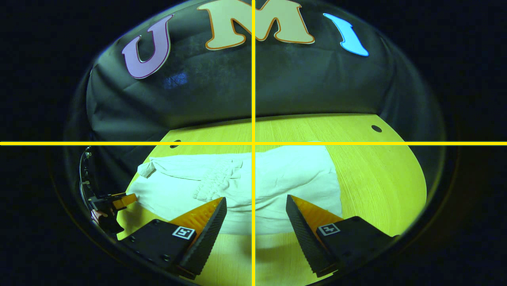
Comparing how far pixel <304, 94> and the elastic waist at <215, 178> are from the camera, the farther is pixel <304, 94>.
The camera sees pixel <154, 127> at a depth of 21 inches.
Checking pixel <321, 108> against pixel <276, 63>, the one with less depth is pixel <276, 63>.
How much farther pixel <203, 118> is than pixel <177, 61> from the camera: 9 inches.
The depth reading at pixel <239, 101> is 18 inches.
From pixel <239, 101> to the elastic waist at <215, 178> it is 13 inches.
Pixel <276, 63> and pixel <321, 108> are 11 inches apart.
